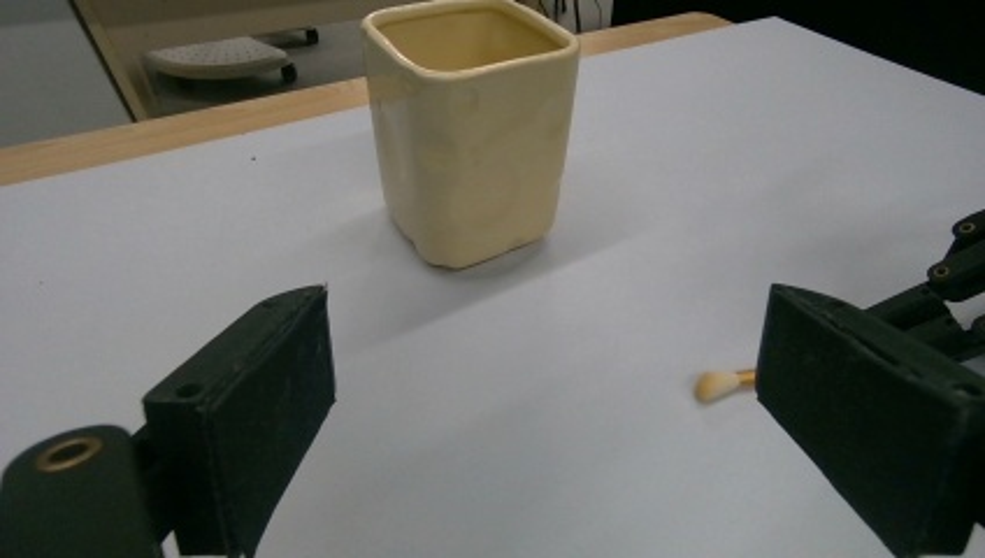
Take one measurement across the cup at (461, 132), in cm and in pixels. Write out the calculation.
True size ≈ 9.4 cm
Endpoints: (378, 142), (569, 121)
Size in pixels = √((569 − 378)² + (142 − 121)²) = 192 px
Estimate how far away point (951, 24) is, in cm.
99.2
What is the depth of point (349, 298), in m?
0.26
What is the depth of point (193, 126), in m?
0.41
